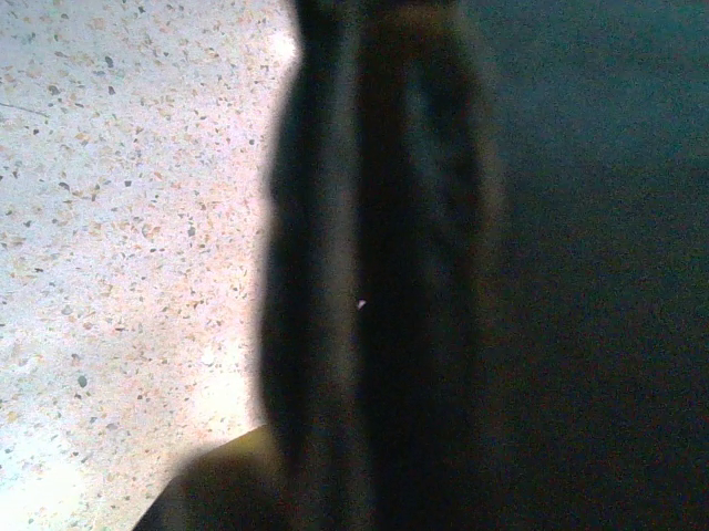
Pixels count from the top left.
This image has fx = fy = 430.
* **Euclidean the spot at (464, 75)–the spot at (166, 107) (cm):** 16
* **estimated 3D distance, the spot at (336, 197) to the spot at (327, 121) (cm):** 5
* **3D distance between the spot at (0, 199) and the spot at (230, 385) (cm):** 15
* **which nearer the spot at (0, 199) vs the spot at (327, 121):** spot at (0, 199)
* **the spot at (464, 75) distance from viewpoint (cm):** 24
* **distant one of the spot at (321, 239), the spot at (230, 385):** spot at (230, 385)
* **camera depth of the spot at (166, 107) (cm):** 21
